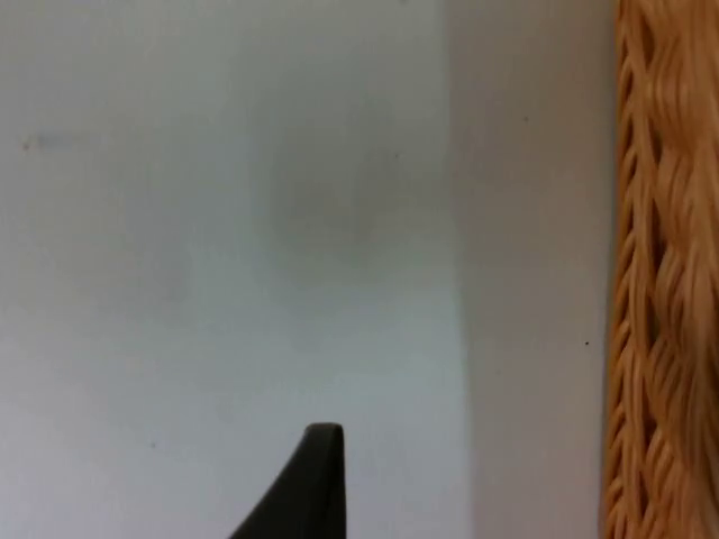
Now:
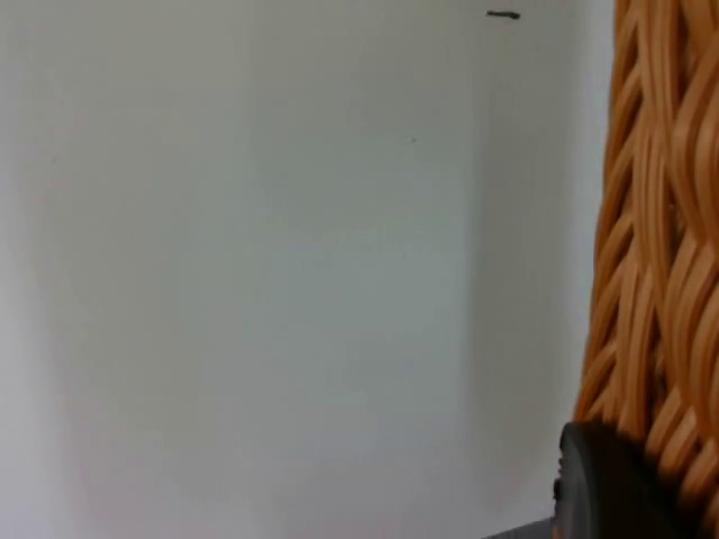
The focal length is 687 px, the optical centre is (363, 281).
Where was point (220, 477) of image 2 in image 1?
out of view
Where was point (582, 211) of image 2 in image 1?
out of view
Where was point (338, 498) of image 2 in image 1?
out of view
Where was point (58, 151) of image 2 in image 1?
[157, 438]
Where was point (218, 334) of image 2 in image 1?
out of view
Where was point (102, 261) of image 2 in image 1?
out of view
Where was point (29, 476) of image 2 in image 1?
out of view
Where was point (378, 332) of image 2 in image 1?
out of view
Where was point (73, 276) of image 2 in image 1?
out of view
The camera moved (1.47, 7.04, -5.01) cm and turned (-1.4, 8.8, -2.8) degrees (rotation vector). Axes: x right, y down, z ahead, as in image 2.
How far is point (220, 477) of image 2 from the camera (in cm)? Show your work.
Match in image 1: out of view, so can't triangulate
Depth by eye ≈ 26.9 cm
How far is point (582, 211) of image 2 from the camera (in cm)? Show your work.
Match in image 1: out of view, so can't triangulate
Depth by eye ≈ 30.3 cm
